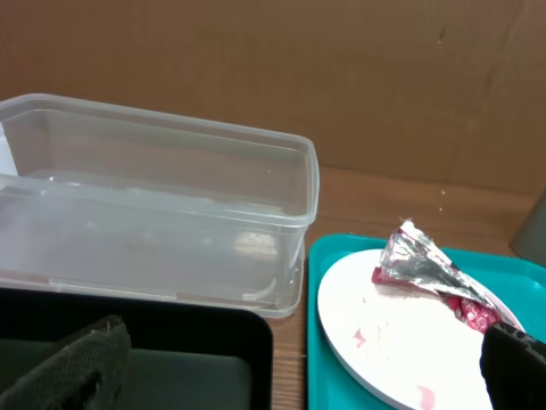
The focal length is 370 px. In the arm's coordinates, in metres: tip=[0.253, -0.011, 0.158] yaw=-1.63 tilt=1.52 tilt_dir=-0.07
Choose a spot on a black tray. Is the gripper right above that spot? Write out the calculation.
Black tray: pixel (193, 353)
Spot straight below the gripper: below the picture
Gap right in the picture ≈ -0.053 m
Gap up in the picture ≈ 0.118 m
Picture right, in the arm's axes = (cos(yaw), sin(yaw)) = (cos(-1.63), sin(-1.63)) = (-0.059, -0.998)
Picture up, in the arm's axes = (-sin(yaw), cos(yaw)) = (0.998, -0.059)
Move = gap right · picture right + gap up · picture up = -0.053 · (-0.059, -0.998) + 0.118 · (0.998, -0.059) = (0.121, 0.046) m
Goal = tip + move = (0.253, -0.011) + (0.121, 0.046) = (0.374, 0.035) m
Distance to move = √(0.121² + 0.046²) = 0.129 m
Lined up (within 0.02 m)? 0.129 ≥ 0.02, so no
